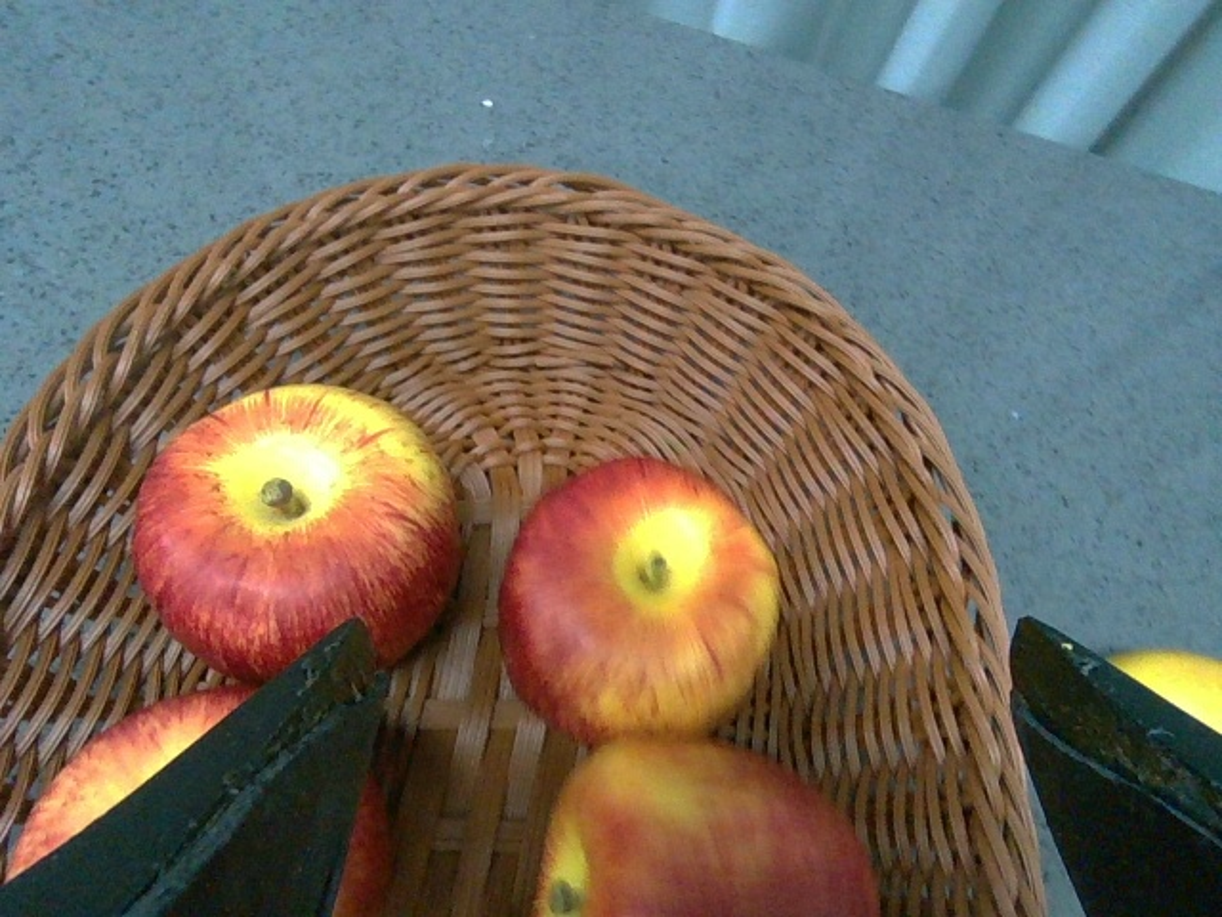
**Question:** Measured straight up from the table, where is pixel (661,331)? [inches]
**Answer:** roughly 1.5 inches

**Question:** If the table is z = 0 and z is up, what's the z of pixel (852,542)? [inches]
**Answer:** roughly 1.6 inches

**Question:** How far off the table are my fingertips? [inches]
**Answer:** roughly 5.3 inches

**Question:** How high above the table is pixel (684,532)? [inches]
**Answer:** roughly 3.0 inches

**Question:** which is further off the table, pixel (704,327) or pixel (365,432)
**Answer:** pixel (365,432)

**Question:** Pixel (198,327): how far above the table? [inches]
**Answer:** roughly 2.2 inches

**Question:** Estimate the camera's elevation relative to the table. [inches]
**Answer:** roughly 9.1 inches

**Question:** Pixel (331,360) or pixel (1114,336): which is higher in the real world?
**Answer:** pixel (331,360)

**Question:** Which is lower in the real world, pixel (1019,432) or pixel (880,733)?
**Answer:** pixel (1019,432)

